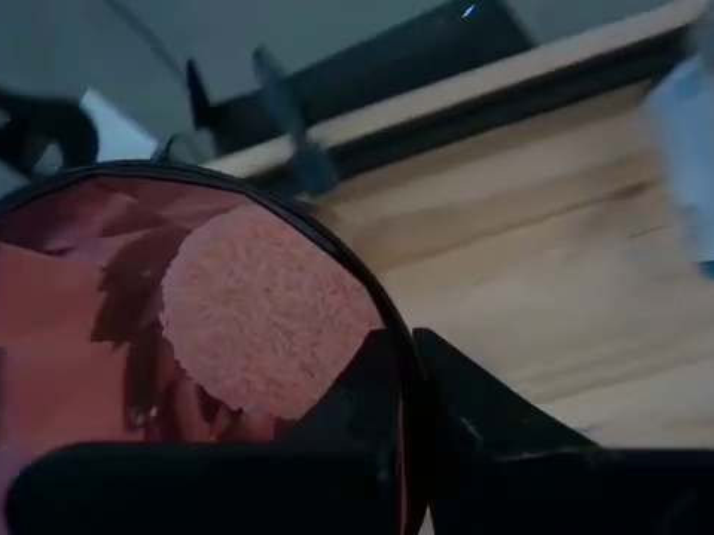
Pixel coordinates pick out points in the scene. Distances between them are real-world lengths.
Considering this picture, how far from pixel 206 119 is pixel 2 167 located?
882mm

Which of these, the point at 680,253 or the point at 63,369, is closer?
the point at 63,369

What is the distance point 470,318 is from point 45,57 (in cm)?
135.2

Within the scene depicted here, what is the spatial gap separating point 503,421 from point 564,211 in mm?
265

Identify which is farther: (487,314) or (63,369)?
(487,314)

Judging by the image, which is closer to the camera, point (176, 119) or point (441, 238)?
point (441, 238)

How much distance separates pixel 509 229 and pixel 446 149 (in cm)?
6.5

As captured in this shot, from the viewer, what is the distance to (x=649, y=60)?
0.28 metres

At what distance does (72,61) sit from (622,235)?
52.65 inches

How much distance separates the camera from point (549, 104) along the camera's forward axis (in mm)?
293

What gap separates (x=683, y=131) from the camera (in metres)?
0.25

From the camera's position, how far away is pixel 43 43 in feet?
3.96

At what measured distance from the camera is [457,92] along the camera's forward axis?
29.4cm

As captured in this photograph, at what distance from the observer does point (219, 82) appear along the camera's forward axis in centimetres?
112.8

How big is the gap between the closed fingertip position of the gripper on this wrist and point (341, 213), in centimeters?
21.6

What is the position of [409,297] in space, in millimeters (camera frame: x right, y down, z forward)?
(34, 20, 311)

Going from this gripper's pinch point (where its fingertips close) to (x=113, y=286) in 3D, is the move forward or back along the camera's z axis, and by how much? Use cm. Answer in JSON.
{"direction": "forward", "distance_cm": 2.4}

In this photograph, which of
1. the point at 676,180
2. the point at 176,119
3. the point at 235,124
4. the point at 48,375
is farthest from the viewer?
the point at 176,119

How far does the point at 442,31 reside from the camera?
62.3cm

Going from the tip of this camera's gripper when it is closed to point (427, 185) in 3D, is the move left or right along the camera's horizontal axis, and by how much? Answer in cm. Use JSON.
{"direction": "right", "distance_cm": 3.3}

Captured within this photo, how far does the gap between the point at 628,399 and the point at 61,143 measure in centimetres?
121.3

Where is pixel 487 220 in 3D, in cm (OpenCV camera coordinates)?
(8.3, -3.0, 30.5)

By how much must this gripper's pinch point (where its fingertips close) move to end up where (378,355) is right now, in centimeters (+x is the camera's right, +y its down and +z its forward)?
(-0.9, -0.4, -2.0)

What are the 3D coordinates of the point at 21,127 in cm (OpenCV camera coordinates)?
(-72.3, -30.4, 104.9)

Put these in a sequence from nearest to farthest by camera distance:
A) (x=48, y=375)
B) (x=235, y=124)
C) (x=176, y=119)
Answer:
(x=48, y=375)
(x=235, y=124)
(x=176, y=119)

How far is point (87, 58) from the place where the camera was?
1.19 meters

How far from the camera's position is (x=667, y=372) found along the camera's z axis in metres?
0.29
